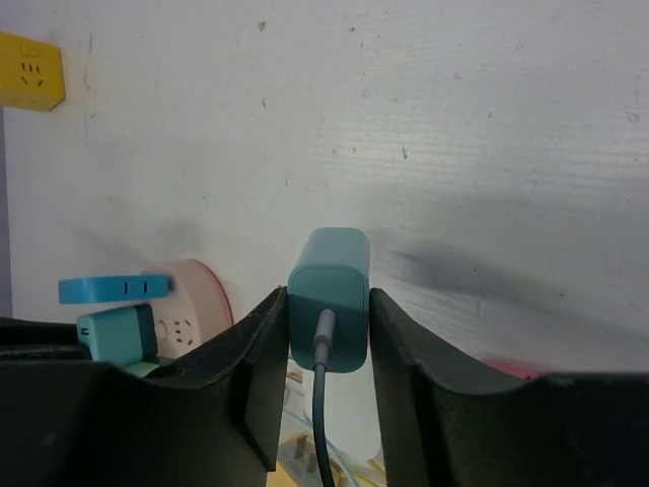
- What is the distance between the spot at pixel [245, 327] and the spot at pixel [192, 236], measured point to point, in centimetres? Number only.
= 22.9
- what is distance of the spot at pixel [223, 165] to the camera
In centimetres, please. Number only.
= 28.0
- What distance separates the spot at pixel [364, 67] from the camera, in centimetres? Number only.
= 20.3
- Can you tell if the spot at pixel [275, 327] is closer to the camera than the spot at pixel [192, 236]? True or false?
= True
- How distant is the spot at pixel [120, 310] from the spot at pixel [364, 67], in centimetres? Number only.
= 23.2
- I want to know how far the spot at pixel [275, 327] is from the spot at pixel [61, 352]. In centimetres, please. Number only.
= 22.6
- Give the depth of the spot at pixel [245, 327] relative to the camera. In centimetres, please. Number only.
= 10.2
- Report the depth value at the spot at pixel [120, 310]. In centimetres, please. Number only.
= 28.4
